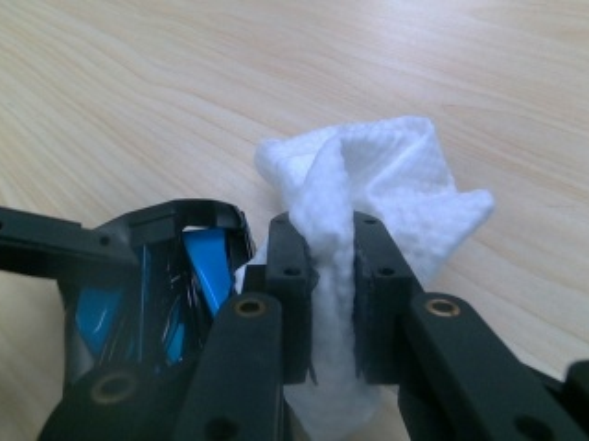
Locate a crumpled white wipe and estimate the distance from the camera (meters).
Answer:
(378, 184), 0.099 meters

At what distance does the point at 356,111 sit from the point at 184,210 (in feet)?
0.319

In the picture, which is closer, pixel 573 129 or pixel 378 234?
pixel 378 234

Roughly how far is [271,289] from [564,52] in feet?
0.633

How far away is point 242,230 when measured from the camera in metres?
0.124

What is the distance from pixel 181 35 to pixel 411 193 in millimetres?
209

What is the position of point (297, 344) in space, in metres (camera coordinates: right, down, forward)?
(0.000, 0.022, 0.071)

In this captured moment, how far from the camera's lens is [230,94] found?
210 mm

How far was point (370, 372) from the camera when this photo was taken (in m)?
0.072

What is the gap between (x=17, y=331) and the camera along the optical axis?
0.159 m

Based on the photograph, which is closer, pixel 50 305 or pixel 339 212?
pixel 339 212

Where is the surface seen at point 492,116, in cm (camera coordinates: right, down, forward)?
(8.5, -4.5, 17.2)

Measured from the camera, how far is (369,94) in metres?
0.192

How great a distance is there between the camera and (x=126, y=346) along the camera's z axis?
118mm

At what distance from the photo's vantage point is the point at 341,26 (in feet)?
0.734

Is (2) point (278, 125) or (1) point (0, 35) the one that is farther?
(1) point (0, 35)

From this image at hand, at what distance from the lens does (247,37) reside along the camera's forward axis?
23.4 cm

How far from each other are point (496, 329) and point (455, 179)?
6.0 centimetres
